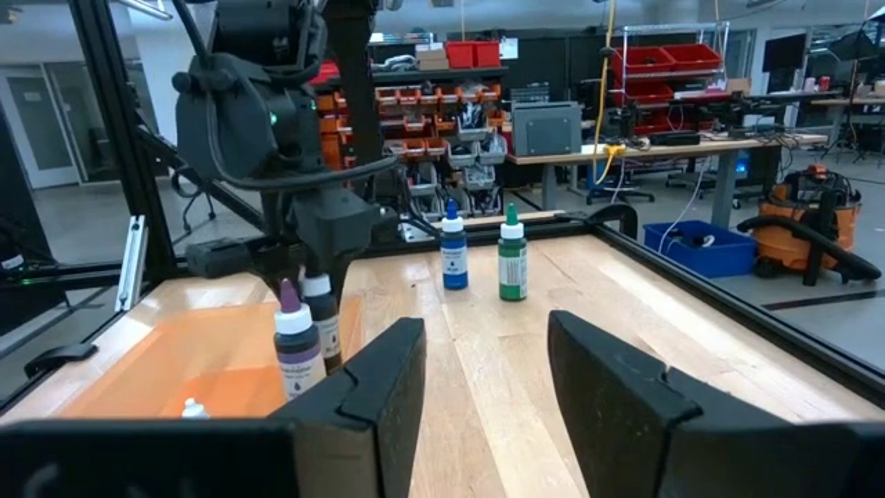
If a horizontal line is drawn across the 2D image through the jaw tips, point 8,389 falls below it.
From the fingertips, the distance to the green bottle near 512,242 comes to 16.7 inches.
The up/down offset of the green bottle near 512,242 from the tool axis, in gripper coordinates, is 4.7 inches down.
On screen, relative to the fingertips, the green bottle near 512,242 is higher.
